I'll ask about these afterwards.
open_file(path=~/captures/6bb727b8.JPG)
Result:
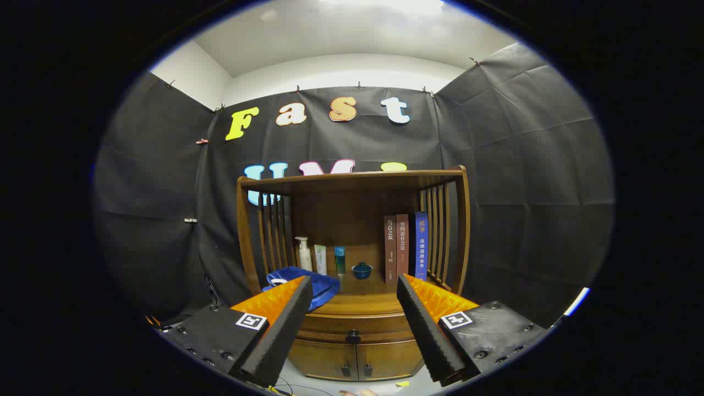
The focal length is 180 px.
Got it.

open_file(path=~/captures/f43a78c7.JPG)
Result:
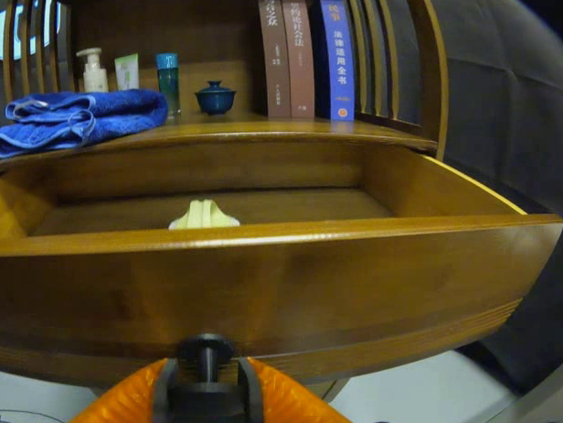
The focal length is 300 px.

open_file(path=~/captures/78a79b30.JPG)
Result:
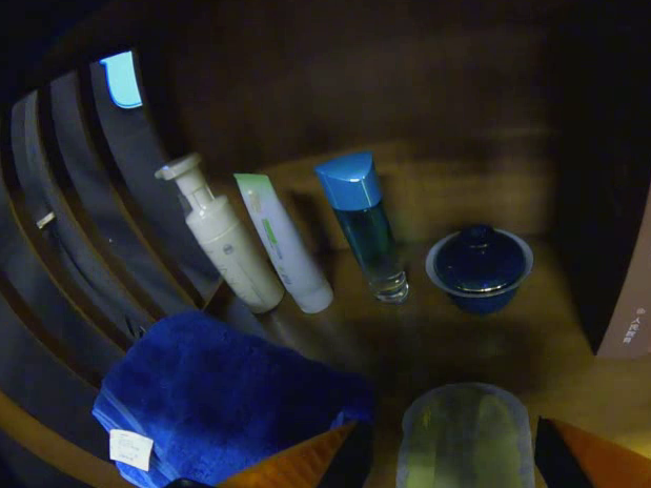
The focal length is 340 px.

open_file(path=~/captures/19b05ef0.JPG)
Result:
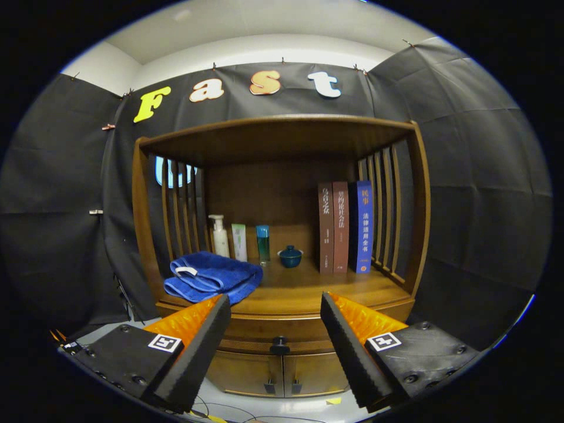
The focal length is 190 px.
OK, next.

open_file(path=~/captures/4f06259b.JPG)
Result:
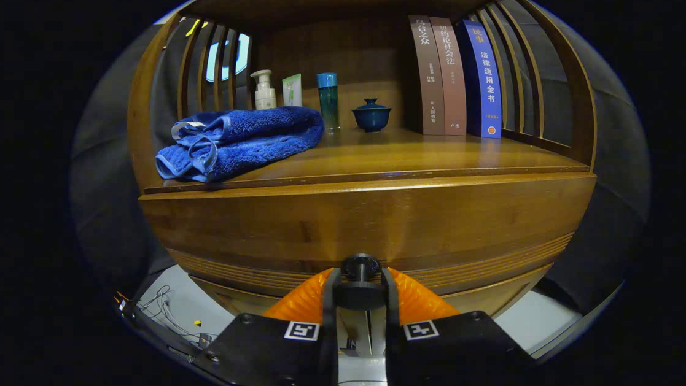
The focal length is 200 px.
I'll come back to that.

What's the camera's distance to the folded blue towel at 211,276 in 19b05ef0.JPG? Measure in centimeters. 35.9
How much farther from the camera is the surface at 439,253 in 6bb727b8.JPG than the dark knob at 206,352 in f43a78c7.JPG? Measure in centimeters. 39.3
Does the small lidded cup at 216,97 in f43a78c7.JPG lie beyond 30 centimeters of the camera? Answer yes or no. yes
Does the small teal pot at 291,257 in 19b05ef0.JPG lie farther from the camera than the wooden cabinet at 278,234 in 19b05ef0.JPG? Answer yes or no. no
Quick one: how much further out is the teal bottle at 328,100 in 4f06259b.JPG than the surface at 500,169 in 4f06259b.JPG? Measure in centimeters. 23.8
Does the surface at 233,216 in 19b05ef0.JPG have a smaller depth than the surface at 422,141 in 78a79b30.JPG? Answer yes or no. no
